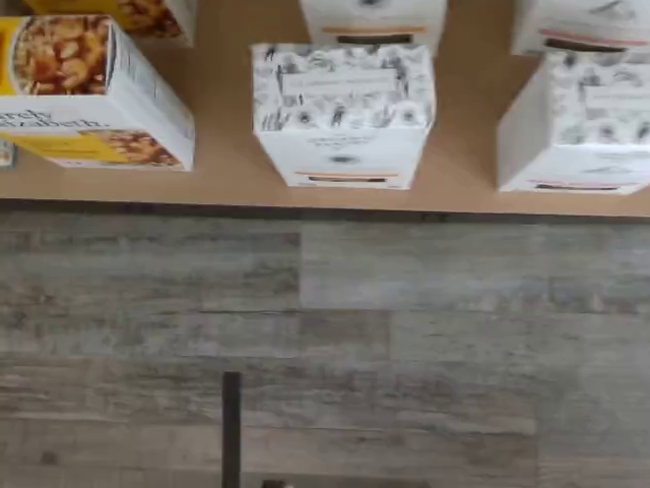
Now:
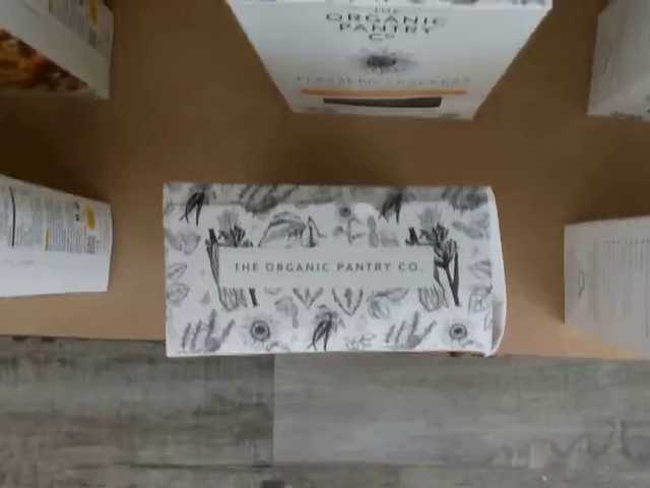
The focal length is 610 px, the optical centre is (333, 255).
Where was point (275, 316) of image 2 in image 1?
[312, 109]
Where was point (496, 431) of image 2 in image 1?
[458, 285]
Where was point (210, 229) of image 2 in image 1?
[278, 65]
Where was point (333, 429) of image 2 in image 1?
[342, 285]
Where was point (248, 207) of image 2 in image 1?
[298, 53]
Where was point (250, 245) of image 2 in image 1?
[299, 72]
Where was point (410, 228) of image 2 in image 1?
[383, 59]
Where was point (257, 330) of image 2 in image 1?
[302, 117]
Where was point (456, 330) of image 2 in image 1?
[408, 115]
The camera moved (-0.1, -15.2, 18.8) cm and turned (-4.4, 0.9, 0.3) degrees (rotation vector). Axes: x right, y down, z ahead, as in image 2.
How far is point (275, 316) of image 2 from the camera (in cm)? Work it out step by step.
Match in image 1: (312, 109)
Lens distortion: small
Without the rotation = (312, 109) rotated by (4.4, -0.9, -0.3) degrees = (301, 58)
Parallax in y = 58 - 316 = -258 px
Pixels from centre = 58 - 255 = -197 px
Depth = (focal length * move down - pixels from centre * move ahead) / parallax = (610 * (-15.2) - (-197) * 18.8) / (-258) = (-9272 - (-3703.6)) / (-258) = -5568.4 / (-258) = 21.6 cm
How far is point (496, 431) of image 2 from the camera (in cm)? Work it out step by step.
Match in image 1: (458, 285)
Lens distortion: small
Without the rotation = (458, 285) rotated by (4.4, -0.9, -0.3) degrees = (448, 237)
Parallax in y = 237 - 431 = -194 px
Pixels from centre = 237 - 255 = -18 px
Depth = (focal length * move down - pixels from centre * move ahead) / parallax = (610 * (-15.2) - (-18) * 18.8) / (-194) = (-9272 - (-338.4)) / (-194) = -8933.6 / (-194) = 46.0 cm
